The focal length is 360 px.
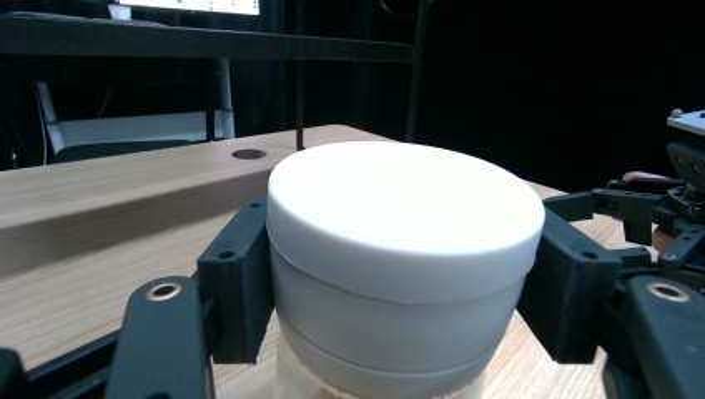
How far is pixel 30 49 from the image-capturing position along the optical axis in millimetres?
132

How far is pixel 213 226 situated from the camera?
0.768 feet

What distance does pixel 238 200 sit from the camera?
0.896 feet

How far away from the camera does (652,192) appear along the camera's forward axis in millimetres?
214

